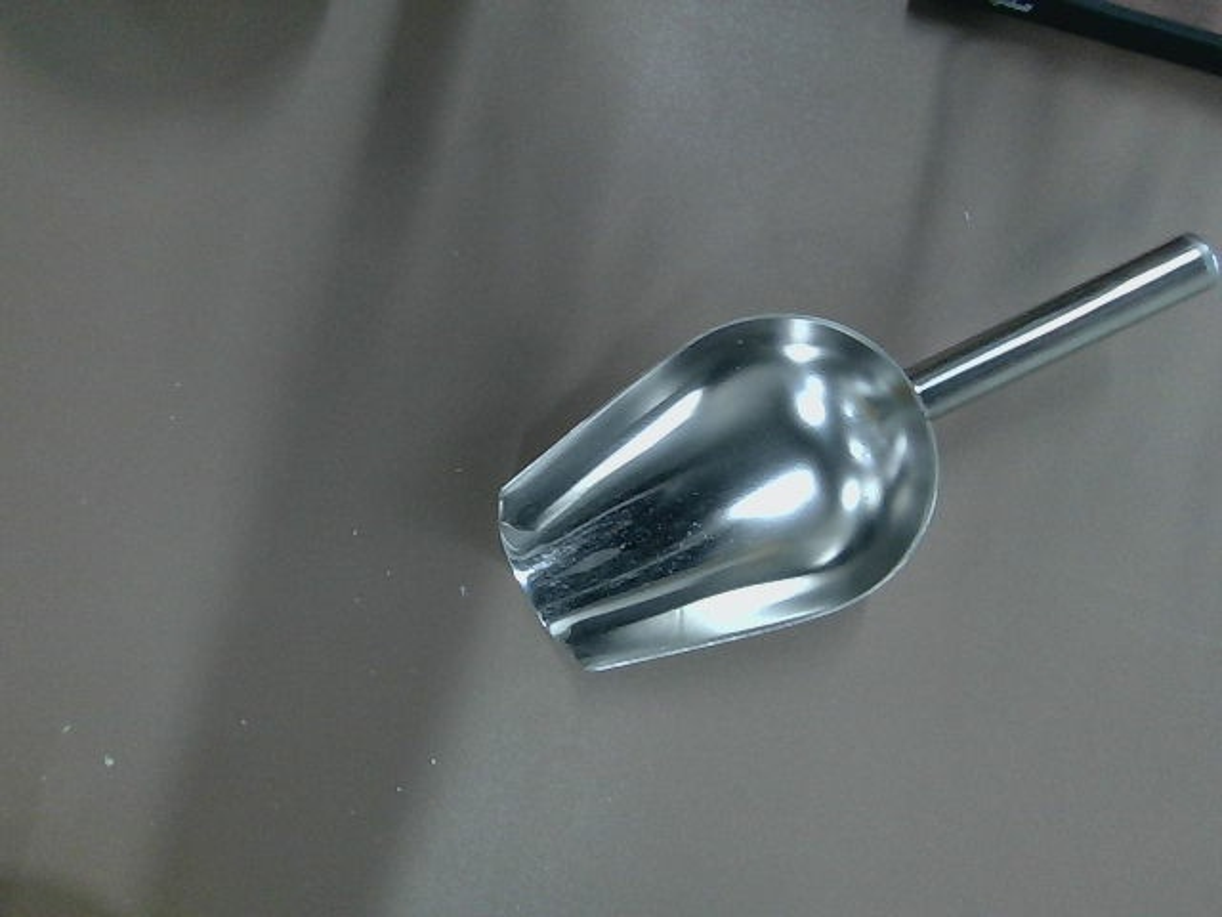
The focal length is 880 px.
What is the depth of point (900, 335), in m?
0.315
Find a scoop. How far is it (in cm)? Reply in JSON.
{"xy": [726, 497], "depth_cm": 29.6}
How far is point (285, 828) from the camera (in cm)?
32.1
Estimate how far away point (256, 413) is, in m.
0.316
